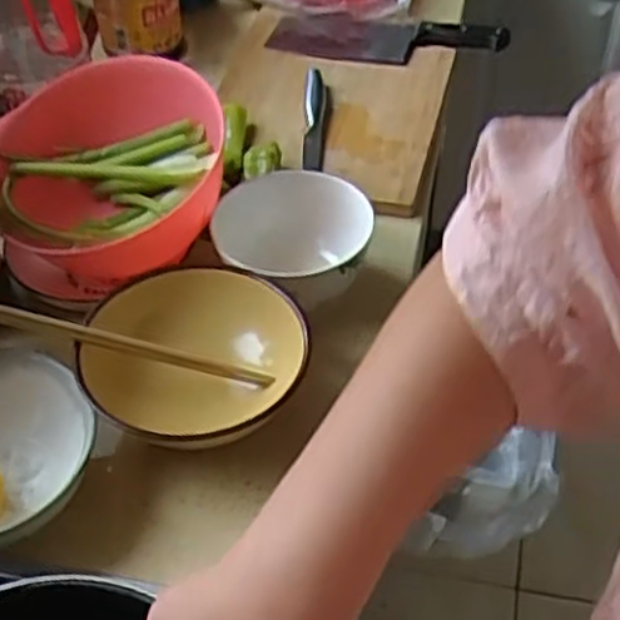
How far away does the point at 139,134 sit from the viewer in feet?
2.574

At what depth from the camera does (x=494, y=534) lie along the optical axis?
748 mm

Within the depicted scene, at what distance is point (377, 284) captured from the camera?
0.773 meters

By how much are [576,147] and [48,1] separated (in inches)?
24.58

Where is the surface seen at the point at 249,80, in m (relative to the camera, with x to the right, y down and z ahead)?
(-0.062, -0.230, 0.937)

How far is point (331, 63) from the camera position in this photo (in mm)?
962

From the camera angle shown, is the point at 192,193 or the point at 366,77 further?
the point at 366,77

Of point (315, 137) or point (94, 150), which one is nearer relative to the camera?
point (94, 150)

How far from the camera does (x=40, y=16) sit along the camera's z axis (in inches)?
32.58

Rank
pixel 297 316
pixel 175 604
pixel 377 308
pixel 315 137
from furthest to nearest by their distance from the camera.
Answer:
pixel 315 137 > pixel 377 308 > pixel 297 316 > pixel 175 604

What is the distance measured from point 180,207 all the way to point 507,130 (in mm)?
434

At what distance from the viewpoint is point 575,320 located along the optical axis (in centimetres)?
31.8

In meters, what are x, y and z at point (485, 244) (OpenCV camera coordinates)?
(0.065, -0.023, 0.336)

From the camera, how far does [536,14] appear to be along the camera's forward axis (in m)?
1.367

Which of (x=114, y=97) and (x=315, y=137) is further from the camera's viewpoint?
(x=315, y=137)

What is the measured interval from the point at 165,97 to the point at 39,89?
0.369 ft

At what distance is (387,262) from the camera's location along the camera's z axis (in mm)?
876

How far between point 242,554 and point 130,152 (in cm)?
52.4

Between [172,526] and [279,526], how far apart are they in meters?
0.344

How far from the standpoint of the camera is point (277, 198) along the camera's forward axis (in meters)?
0.786

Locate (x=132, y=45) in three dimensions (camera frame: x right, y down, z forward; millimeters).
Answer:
(-186, -272, 960)

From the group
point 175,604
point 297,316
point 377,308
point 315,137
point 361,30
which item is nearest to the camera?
point 175,604

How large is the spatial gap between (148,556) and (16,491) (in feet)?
0.373
